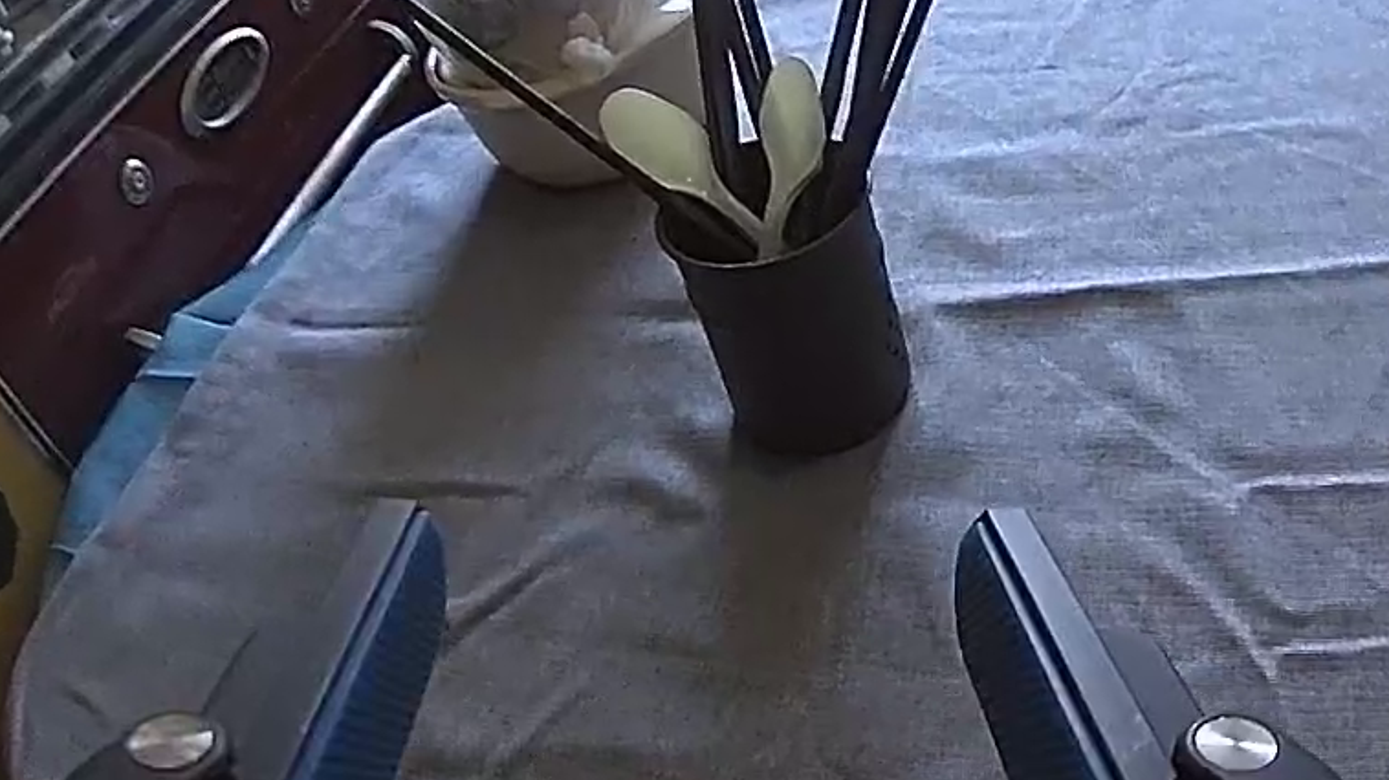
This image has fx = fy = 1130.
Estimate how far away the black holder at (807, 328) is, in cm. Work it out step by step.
Actual span: about 7.0 cm
Edges: (710, 343), (893, 299)
Apparent span = sqrt((893 - 710)^2 + (343 - 299)^2) = 188 px
Depth = focal length * actual span / apparent span = 1130 * 7.0 / 188 = 42.1 cm
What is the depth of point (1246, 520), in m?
0.35
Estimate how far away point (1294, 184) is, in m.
0.47
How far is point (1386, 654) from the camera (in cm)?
28.8
